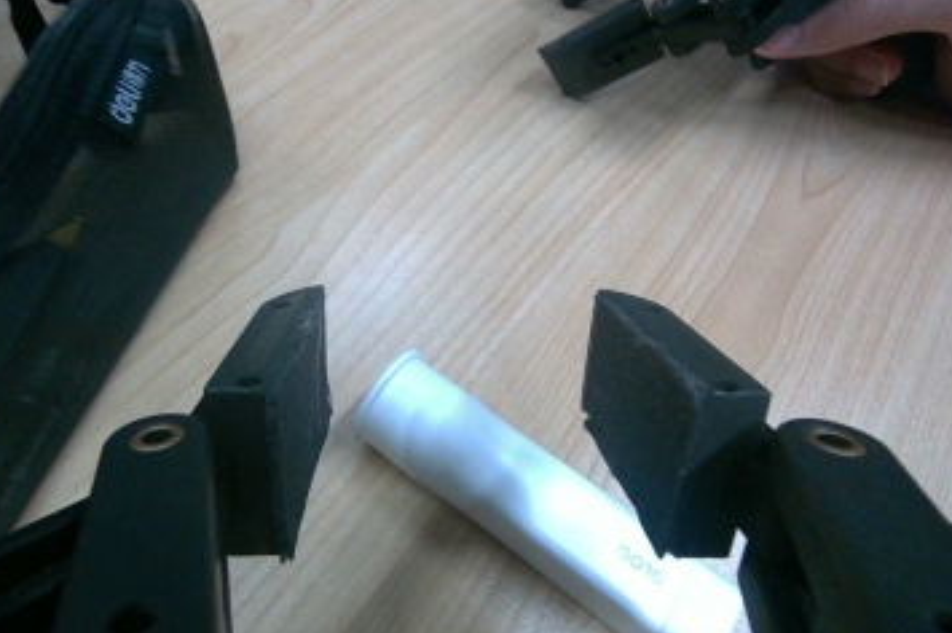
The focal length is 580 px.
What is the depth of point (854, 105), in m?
0.239
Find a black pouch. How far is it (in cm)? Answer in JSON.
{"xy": [9, 301], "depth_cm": 10.1}
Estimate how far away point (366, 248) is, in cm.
18.8
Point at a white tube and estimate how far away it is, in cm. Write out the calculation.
Pixel: (521, 494)
Endpoints: (519, 553), (577, 472)
Apparent size = √((577 - 519)² + (553 - 472)²) = 100 px
Actual size ≈ 2.2 cm
Depth = focal length × actual size / apparent size = 580 × 2.2 / 100 = 12.8 cm
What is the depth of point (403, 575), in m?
0.137
